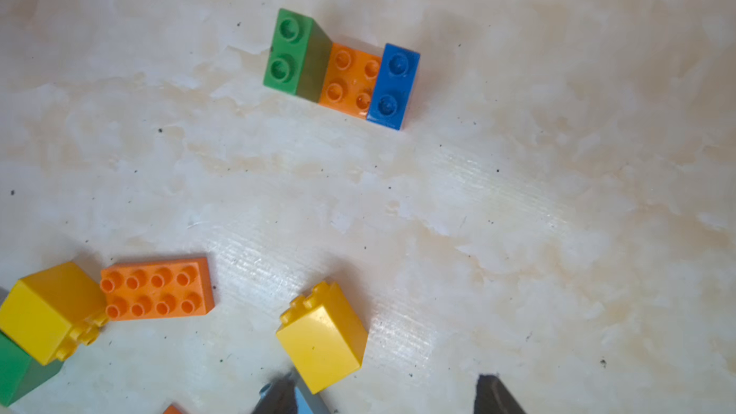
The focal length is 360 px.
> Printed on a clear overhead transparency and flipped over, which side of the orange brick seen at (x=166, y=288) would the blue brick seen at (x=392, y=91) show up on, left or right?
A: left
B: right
A
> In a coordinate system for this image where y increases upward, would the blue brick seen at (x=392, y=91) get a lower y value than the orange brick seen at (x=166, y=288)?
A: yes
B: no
B
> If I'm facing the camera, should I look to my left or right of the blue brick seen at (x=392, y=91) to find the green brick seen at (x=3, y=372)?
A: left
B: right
B
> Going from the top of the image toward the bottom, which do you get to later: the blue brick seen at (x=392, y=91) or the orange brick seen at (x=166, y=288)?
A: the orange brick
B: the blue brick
A
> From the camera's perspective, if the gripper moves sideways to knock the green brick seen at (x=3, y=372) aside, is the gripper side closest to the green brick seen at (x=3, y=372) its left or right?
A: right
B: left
B
